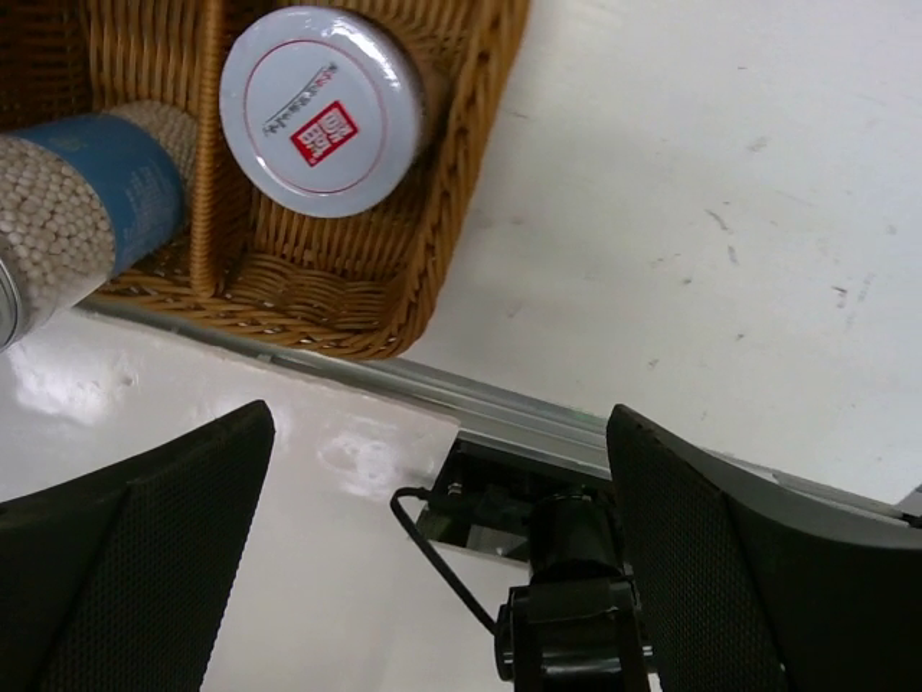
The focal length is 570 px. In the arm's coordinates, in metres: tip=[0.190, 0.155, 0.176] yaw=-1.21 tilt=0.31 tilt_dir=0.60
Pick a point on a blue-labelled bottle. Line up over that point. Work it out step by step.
Blue-labelled bottle: at (87, 202)
Spot straight below the gripper: (475, 205)
Gap right in the image ≈ -0.126 m
Gap up in the image ≈ 0.034 m
Image right, in the arm's axes = (cos(yaw), sin(yaw)) = (cos(-1.21), sin(-1.21)) = (0.353, -0.936)
Image up, in the arm's axes = (-sin(yaw), cos(yaw)) = (0.936, 0.353)
Move = gap right * image right + gap up * image up = -0.126 * (0.353, -0.936) + 0.034 * (0.936, 0.353) = (-0.013, 0.130) m
Target = tip + move = (0.190, 0.155) + (-0.013, 0.130) = (0.177, 0.285) m
Length of the move = sqrt((-0.013)^2 + 0.130^2) = 0.131 m
Lined up to begin with (within 0.02 m)? 0.131 >= 0.02, so no
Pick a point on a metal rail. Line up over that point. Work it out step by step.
Metal rail: at (548, 424)
Spot straight below the gripper: (475, 205)
Gap right in the image ≈ 0.051 m
Gap up in the image ≈ -0.150 m
Image right, in the arm's axes = (cos(yaw), sin(yaw)) = (cos(-1.21), sin(-1.21)) = (0.353, -0.936)
Image up, in the arm's axes = (-sin(yaw), cos(yaw)) = (0.936, 0.353)
Move = gap right * image right + gap up * image up = 0.051 * (0.353, -0.936) + (-0.150) * (0.936, 0.353) = (-0.122, -0.101) m
Target = tip + move = (0.190, 0.155) + (-0.122, -0.101) = (0.068, 0.054) m
Length of the move = sqrt((-0.122)^2 + (-0.101)^2) = 0.158 m
Lined up to begin with (within 0.02 m)? 0.158 >= 0.02, so no
